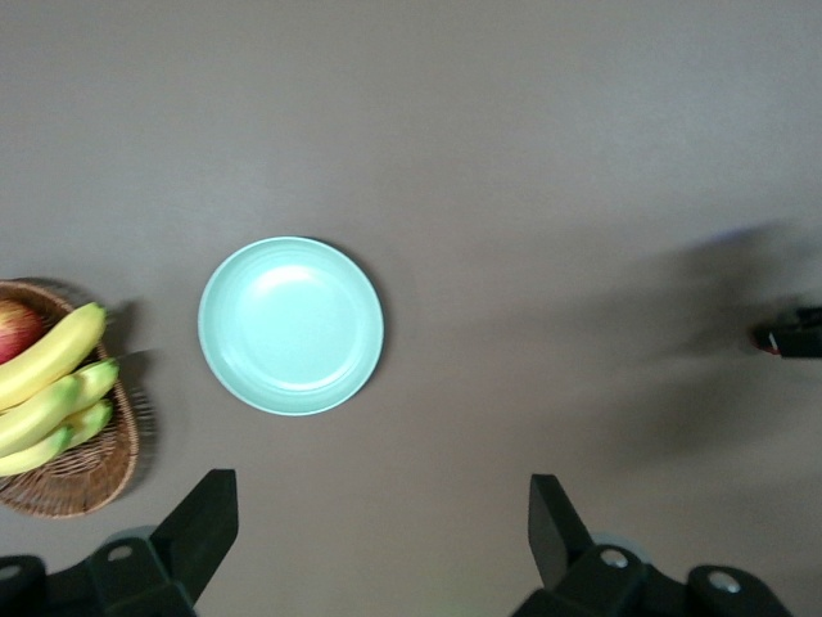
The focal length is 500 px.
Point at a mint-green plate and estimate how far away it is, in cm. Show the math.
Pixel: (292, 324)
Endpoints: (198, 326), (383, 326)
Apparent size = 383 - 198 = 185 px
Actual size: about 20.0 cm
Distance from the camera = focal length * actual size / apparent size = 500 * 20.0 / 185 = 54.1 cm
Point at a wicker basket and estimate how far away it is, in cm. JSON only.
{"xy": [78, 468], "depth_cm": 58.3}
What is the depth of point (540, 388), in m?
0.580
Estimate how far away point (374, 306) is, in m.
0.540
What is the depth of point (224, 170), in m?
0.529
